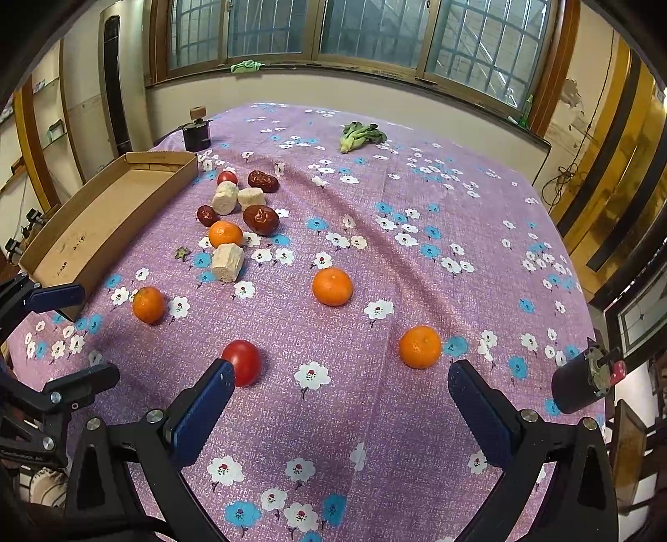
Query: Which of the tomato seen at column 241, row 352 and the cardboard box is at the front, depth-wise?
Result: the tomato
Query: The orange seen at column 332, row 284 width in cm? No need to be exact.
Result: about 3cm
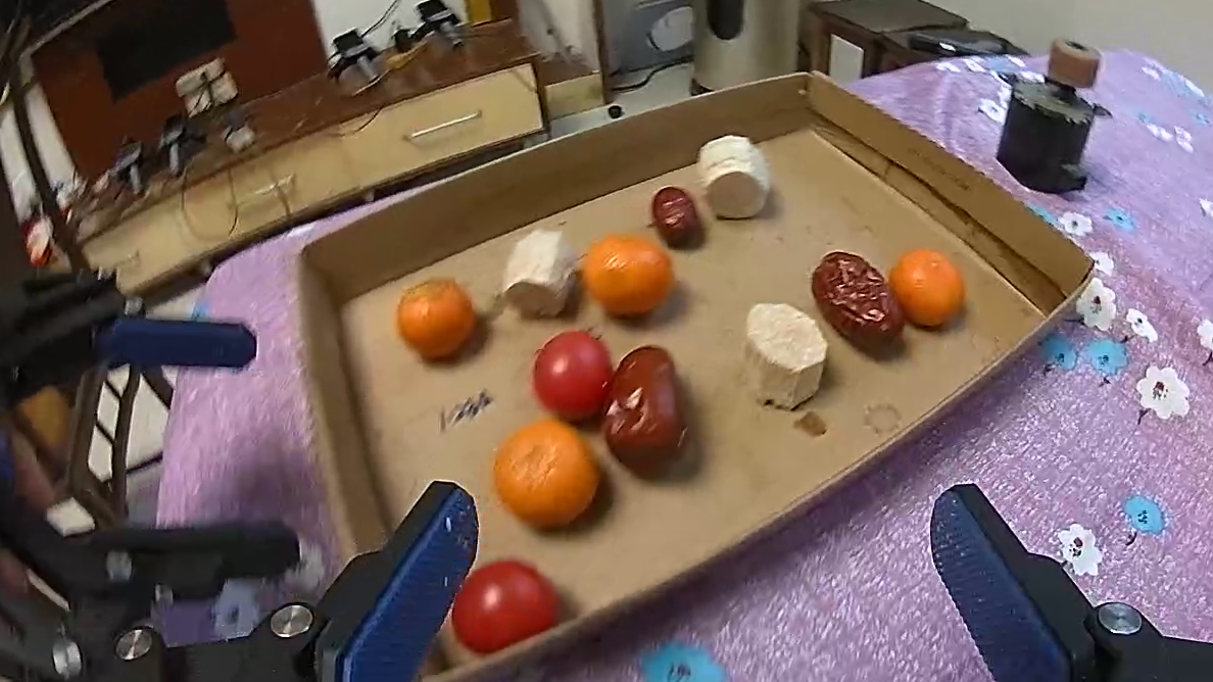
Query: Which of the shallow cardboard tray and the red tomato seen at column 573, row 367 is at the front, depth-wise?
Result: the red tomato
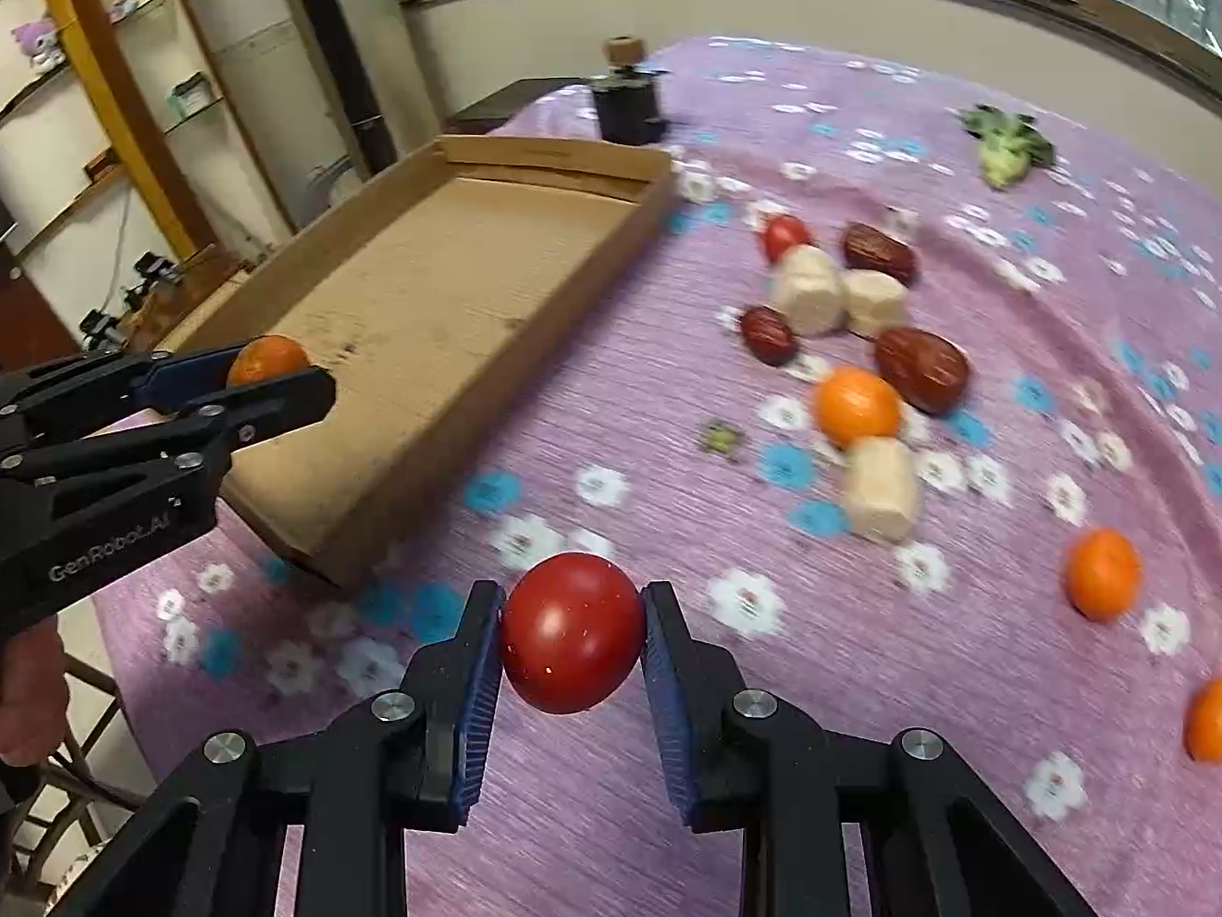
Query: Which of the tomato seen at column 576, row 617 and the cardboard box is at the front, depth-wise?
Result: the tomato
